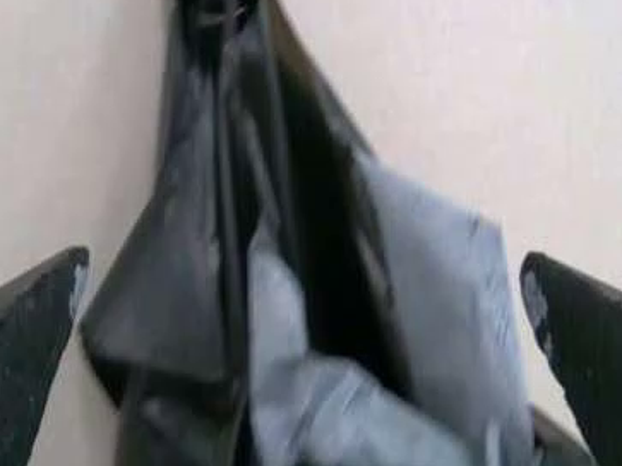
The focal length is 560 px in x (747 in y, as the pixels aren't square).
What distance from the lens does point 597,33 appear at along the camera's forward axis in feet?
1.679

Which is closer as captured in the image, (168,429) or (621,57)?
(168,429)

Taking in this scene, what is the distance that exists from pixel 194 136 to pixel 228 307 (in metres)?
0.061

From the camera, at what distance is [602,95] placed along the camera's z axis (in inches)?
21.18

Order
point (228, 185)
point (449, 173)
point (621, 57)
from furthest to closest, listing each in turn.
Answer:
point (621, 57) > point (449, 173) > point (228, 185)

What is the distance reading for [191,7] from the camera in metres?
0.259

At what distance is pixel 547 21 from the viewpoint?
0.469m

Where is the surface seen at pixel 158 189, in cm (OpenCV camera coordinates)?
(-7.0, -1.5, 25.1)

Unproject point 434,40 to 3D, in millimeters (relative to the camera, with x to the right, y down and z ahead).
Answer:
(84, -99, 398)

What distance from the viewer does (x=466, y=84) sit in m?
0.428

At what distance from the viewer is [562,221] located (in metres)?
0.542

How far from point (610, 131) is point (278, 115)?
434 mm

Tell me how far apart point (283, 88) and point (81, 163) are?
0.103m

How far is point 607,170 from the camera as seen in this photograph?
56.9cm

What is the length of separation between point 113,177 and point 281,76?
9.6cm

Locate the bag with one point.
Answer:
(280, 369)

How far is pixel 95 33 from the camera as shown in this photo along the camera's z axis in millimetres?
257

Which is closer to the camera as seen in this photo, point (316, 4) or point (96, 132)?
point (96, 132)
